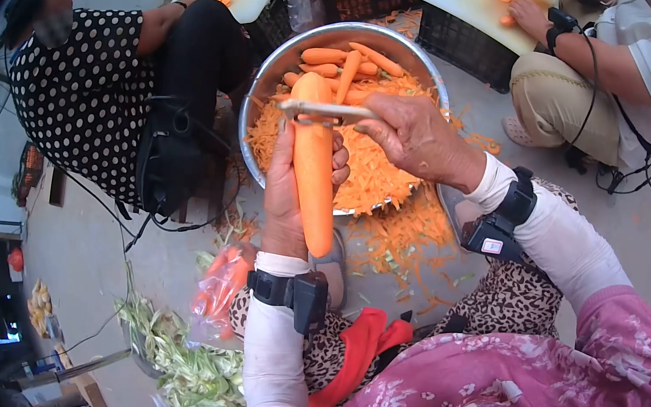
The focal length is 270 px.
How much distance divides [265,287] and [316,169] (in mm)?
139

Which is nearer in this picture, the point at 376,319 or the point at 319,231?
the point at 319,231

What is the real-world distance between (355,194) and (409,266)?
0.895ft

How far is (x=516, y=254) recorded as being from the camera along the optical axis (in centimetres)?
23.0

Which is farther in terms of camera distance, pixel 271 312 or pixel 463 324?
pixel 463 324

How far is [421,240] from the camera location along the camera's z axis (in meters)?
0.687

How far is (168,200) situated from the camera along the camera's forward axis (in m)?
0.551

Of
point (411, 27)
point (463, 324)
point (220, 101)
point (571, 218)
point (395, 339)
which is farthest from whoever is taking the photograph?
point (220, 101)

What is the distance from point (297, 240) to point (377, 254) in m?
0.473

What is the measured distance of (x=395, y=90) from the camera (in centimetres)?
68.8

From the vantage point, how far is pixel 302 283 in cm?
25.8

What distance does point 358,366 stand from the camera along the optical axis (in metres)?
0.347

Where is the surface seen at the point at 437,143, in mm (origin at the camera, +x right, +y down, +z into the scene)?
(100, -55, 220)

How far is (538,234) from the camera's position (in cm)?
20.8

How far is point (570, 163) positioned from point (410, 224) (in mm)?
632

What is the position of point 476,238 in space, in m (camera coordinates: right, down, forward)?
(0.148, 0.035, 0.232)

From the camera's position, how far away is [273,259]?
281 millimetres

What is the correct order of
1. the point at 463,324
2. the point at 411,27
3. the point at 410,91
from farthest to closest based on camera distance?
the point at 411,27 → the point at 410,91 → the point at 463,324

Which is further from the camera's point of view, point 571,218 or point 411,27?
point 411,27

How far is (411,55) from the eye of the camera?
61.8cm

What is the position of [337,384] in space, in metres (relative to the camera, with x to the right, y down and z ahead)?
(0.009, 0.266, 0.325)

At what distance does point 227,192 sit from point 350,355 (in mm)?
650

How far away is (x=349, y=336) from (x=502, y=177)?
30.7 centimetres
